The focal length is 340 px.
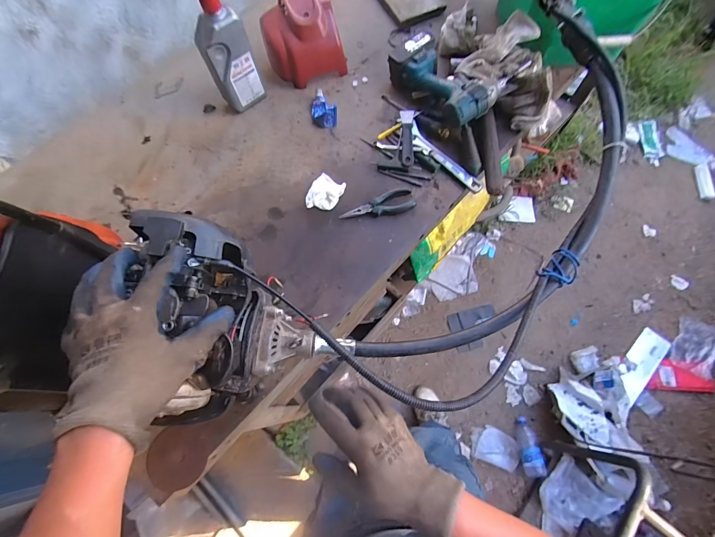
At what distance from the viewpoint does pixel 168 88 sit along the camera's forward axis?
86.2cm

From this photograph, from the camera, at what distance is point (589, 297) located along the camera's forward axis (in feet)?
4.784

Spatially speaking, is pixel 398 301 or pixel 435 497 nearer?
pixel 435 497

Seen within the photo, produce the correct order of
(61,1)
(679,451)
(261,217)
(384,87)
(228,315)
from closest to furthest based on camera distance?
(228,315) < (261,217) < (384,87) < (61,1) < (679,451)

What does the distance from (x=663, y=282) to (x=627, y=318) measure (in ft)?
0.912

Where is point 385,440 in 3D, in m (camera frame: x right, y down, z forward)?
(0.030, 0.186, 0.366)

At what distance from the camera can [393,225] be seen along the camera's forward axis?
27.13 inches

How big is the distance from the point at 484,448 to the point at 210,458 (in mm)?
1055

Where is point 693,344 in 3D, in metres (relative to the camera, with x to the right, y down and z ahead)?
(1.373, 0.310, 1.380)

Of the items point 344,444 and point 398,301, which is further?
point 398,301

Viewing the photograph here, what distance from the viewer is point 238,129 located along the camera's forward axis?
0.793 meters

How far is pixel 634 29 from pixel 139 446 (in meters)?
1.149

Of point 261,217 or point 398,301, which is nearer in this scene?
point 261,217

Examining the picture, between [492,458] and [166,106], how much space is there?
59.91 inches

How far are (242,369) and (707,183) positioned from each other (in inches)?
99.08

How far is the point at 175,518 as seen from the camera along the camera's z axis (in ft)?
3.446

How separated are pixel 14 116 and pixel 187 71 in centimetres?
58.0

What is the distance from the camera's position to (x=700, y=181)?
5.941ft

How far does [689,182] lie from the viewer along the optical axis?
179.6 cm

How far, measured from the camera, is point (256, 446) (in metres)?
1.184

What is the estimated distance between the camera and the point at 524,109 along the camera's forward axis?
749 millimetres

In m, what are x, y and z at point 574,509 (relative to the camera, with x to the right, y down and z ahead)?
(0.750, 0.833, 1.167)

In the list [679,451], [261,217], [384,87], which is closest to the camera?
[261,217]
